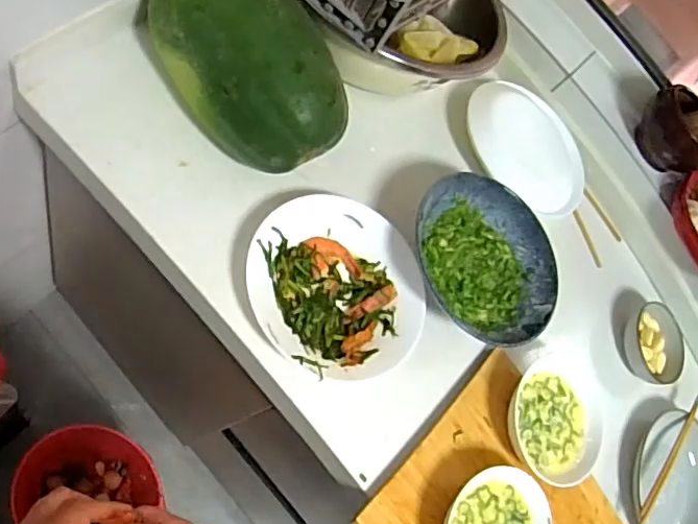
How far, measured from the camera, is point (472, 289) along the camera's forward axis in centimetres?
73.0

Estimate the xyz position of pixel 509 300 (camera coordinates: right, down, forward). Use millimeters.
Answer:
(192, 38, 748)

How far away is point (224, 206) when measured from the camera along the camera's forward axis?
0.693m

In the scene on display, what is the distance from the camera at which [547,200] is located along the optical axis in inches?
34.49

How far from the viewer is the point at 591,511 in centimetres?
74.6

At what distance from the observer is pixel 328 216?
0.713 m

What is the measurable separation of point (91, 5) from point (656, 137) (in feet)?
2.535

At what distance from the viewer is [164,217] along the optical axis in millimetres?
654

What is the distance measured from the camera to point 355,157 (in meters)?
0.786

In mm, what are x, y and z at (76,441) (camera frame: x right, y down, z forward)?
(-541, 357, 1164)

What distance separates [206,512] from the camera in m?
1.411

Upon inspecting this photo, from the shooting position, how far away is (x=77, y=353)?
1.430 m

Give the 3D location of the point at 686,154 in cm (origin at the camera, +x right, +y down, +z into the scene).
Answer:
(50.3, -17.5, 83.9)
